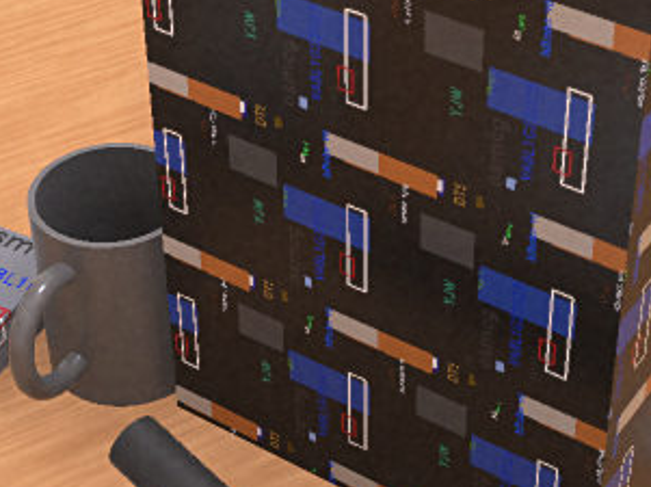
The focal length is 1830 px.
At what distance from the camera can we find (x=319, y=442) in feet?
2.361

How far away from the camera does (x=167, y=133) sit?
2.190 ft

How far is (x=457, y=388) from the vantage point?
0.653 metres

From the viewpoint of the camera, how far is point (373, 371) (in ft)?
2.215

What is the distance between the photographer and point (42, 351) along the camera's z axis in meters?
0.791

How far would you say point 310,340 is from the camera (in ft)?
2.254

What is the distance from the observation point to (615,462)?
0.642m
